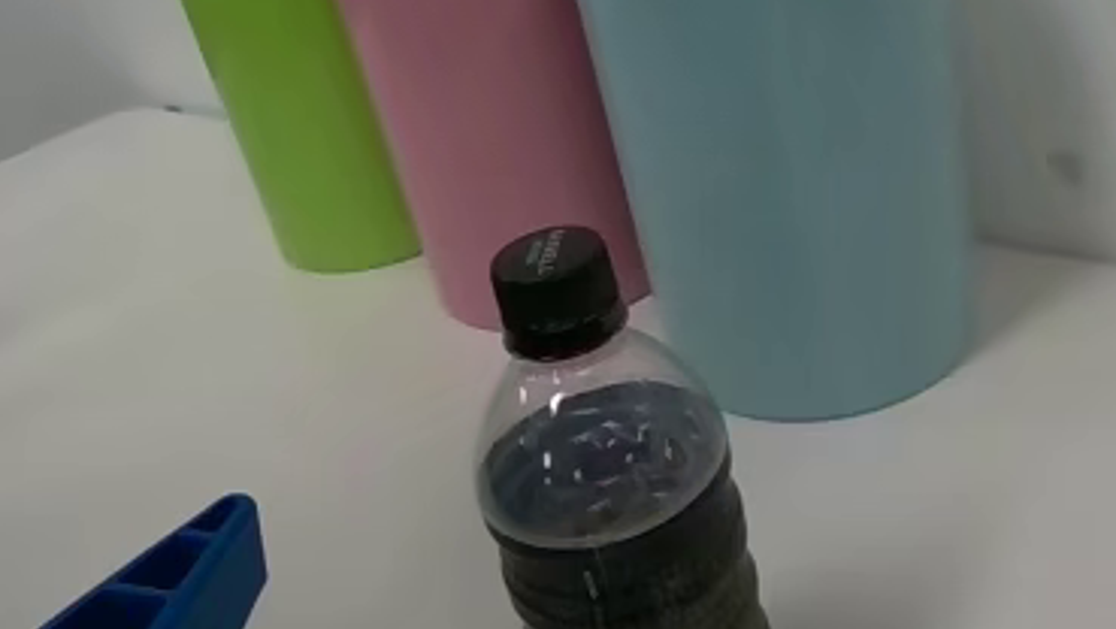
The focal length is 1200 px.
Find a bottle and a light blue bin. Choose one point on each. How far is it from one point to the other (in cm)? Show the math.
Bottle: pixel (609, 497), depth ≈ 29.6 cm
Light blue bin: pixel (781, 89), depth ≈ 45.5 cm
Difference across the image ≈ 12.6 cm
Depth difference = 45.5 - 29.6 = 15.9 cm
Straight-line distance = √(difference across the image² + depth difference²) = √(12.6² + 15.9²) = 20.3 cm
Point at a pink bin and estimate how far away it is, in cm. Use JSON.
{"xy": [464, 22], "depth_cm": 56.7}
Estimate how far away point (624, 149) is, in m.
0.51
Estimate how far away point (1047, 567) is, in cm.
42.0
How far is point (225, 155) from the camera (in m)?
1.00
